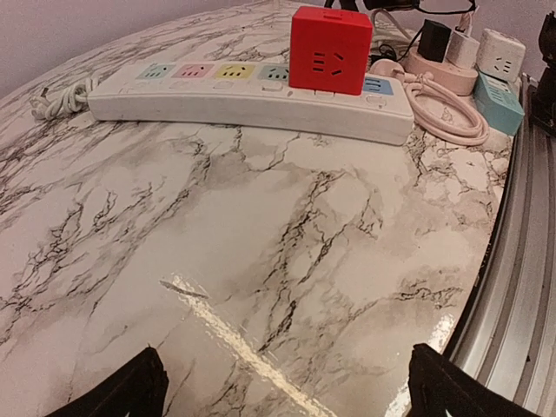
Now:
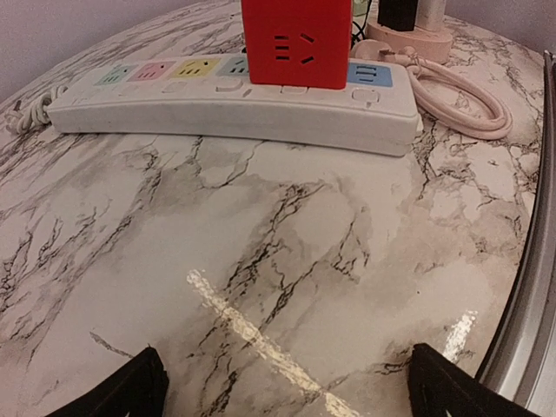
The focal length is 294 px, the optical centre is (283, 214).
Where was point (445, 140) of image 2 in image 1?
[433, 145]
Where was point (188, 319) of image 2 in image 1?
[252, 264]
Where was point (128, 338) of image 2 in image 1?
[199, 282]
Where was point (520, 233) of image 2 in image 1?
[491, 213]
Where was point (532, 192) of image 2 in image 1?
[501, 186]
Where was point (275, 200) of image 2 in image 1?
[310, 181]
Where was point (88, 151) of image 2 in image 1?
[130, 137]
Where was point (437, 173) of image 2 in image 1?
[427, 169]
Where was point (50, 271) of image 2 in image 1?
[110, 234]
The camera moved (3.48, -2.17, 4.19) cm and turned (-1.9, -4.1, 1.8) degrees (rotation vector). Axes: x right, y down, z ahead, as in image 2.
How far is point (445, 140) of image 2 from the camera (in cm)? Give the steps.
Same point in image 1: (433, 145)
Lens distortion: too large to triangulate
Estimated depth: about 17.4 cm
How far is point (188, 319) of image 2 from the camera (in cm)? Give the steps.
Same point in image 1: (252, 264)
Lens distortion: too large to triangulate
Estimated depth: about 11.2 cm
